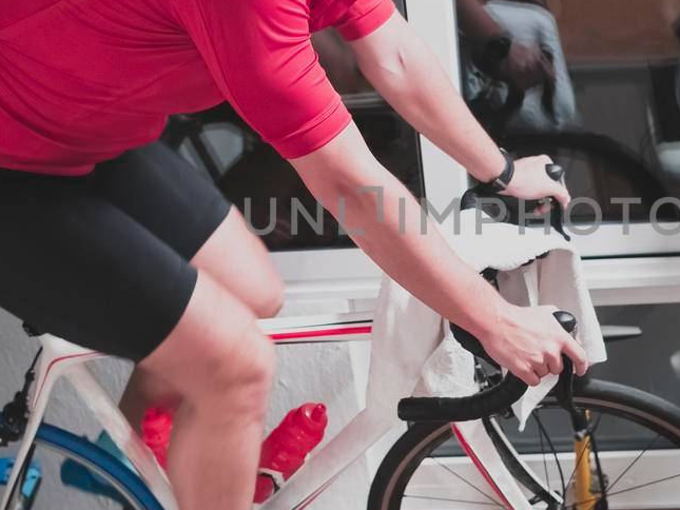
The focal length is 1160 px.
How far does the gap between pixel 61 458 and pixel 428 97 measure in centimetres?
109

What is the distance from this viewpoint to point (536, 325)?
1.41 metres

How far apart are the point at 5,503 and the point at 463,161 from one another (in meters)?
0.94

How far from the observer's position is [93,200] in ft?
5.26

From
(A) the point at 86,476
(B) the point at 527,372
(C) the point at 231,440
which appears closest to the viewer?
(B) the point at 527,372

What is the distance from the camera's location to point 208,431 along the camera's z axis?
175cm

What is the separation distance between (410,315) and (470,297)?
0.28 metres

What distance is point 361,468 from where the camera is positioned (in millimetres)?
2228

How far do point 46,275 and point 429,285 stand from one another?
0.54 m

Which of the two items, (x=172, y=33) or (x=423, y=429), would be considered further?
(x=423, y=429)

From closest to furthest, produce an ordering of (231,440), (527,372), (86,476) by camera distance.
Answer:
(527,372) → (231,440) → (86,476)

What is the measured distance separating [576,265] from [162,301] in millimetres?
559

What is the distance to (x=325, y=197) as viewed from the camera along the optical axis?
1.31 metres

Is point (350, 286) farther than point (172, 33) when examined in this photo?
Yes

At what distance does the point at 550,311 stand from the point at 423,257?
0.22m

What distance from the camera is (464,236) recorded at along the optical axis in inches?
63.0

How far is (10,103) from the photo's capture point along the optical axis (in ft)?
4.97

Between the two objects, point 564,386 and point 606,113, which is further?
point 606,113

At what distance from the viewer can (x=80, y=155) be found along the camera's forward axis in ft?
5.27

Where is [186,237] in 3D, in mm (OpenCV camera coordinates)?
(-228, -27, 1795)

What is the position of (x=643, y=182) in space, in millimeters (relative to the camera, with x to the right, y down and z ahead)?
(544, -129, 2039)

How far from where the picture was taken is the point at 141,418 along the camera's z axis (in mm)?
1954

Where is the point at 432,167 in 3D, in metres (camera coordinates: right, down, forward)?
(0.16, -0.15, 2.00)
